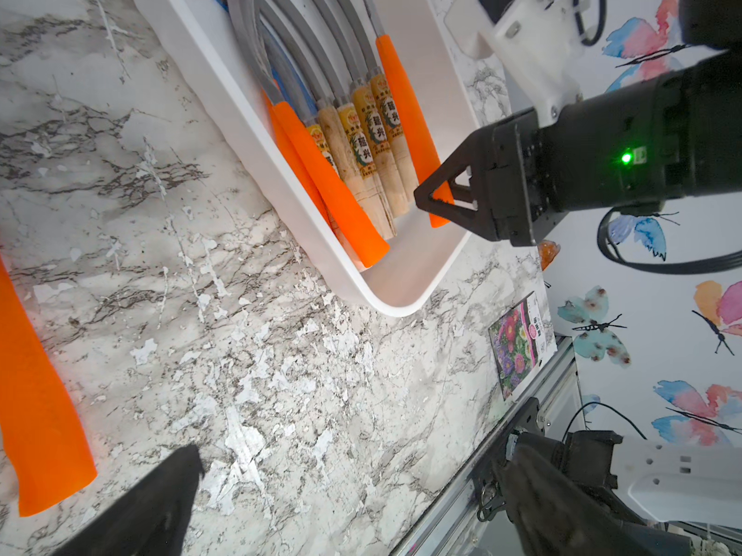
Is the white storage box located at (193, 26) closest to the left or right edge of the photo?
Left.
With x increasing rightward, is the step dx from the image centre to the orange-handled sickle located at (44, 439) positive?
No.
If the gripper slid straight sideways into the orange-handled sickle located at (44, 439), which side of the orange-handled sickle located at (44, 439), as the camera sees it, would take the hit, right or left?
Right.
